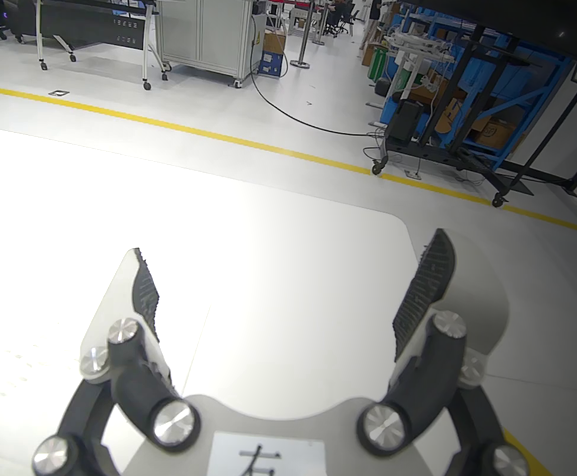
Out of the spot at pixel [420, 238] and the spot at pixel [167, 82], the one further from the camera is the spot at pixel [167, 82].
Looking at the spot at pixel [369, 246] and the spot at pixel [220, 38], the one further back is the spot at pixel [220, 38].
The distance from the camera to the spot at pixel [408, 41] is 2.49 metres.
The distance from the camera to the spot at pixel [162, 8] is 2.56 metres.
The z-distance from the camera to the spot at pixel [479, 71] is 2.08 metres.
